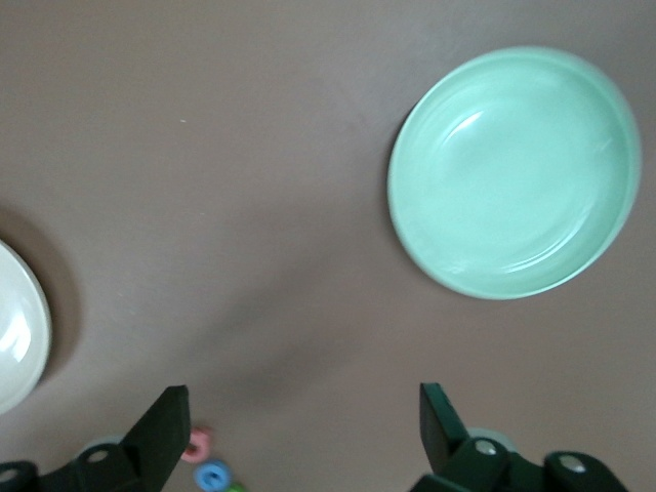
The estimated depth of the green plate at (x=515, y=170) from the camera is 338 mm.
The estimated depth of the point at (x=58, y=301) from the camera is 372 mm.
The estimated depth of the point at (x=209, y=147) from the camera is 342 mm.
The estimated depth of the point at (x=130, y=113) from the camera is 338 mm.
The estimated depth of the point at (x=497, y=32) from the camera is 321 mm.
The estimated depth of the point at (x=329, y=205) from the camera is 350 mm.
